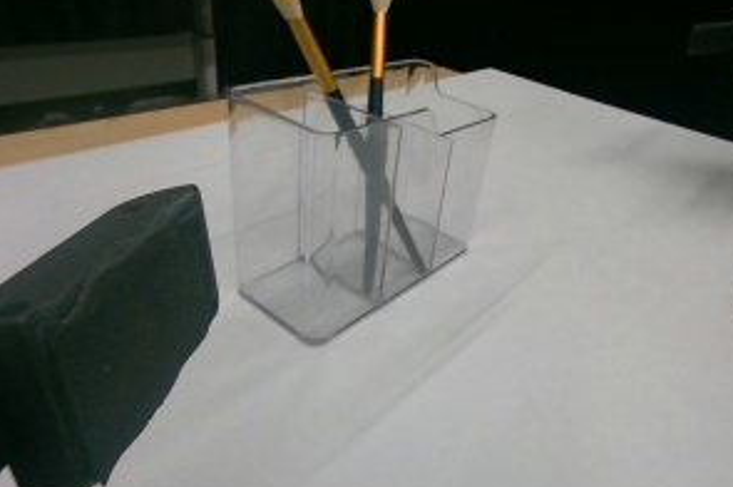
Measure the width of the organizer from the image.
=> 5.1in
